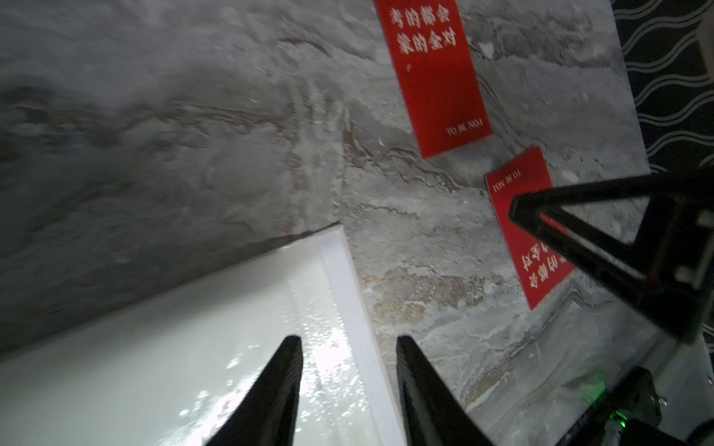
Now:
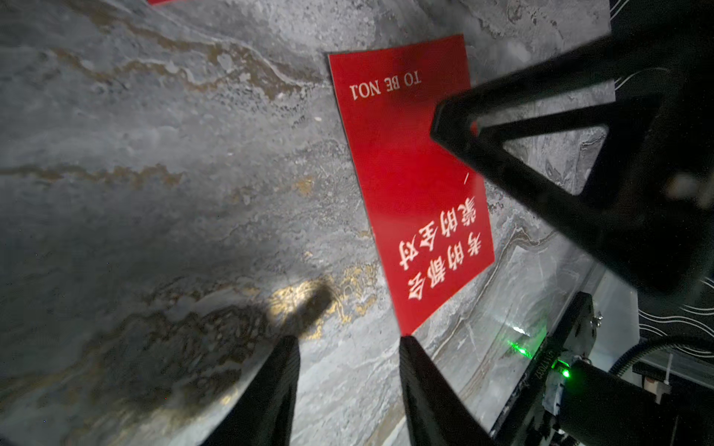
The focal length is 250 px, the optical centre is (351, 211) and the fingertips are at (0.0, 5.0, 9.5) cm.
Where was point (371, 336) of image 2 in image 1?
[479, 320]
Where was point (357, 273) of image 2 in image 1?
[473, 282]
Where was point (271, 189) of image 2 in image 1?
[445, 229]
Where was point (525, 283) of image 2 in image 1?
[581, 333]
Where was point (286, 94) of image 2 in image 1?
[455, 191]
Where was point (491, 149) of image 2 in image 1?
[558, 234]
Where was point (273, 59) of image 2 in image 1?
[452, 177]
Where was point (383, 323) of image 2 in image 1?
[486, 315]
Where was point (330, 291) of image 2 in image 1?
[463, 287]
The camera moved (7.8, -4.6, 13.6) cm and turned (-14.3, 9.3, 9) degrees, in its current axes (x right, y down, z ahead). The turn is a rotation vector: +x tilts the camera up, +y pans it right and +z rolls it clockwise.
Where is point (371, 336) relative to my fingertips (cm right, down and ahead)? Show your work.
Same point in image 1: (479, 320)
Lens distortion: small
Corrected for the turn = (479, 320) rotated by (14.3, -9.3, -9) degrees = (434, 232)
Parallax in y = 232 - 336 = -104 px
Pixels from centre = 232 - 211 = 21 px
Depth = (focal length * move down - pixels from centre * move ahead) / parallax = (250 * (-4.6) - 21 * 13.6) / (-104) = (-1150 - 285.6) / (-104) = -1435.6 / (-104) = 13.8 cm
Right of the camera ≈ 1.1 cm
Down from the camera ≈ 6.5 cm
From the fingertips = (right, down, depth) - fingertips = (1.1, 6.5, 13.8) - (0.0, 5.0, 9.5) = (1.1, 1.5, 4.3) cm
Between the fingers? no
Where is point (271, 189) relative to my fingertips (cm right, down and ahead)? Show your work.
Same point in image 1: (445, 229)
Lens distortion: small
Corrected for the turn = (445, 229) rotated by (14.3, -9.3, -9) degrees = (399, 155)
Parallax in x = 399 - 271 = 128 px
Pixels from centre = 399 - 351 = 48 px
Depth = (focal length * move right - pixels from centre * move ahead) / parallax = (250 * 7.8 - 48 * 13.6) / 128 = (1950 - 652.8) / 128 = 1297.2 / 128 = 10.1 cm
Right of the camera = (x - centre x) * depth / focal length = (271 - 351) * 10.1 / 250 = -3.2 cm
Down from the camera = (y - centre y) * depth / focal length = (189 - 211) * 10.1 / 250 = -0.9 cm
From the fingertips = (right, down, depth) - fingertips = (-3.2, -0.9, 10.1) - (0.0, 5.0, 9.5) = (-3.2, -5.9, 0.6) cm
Between the fingers? no
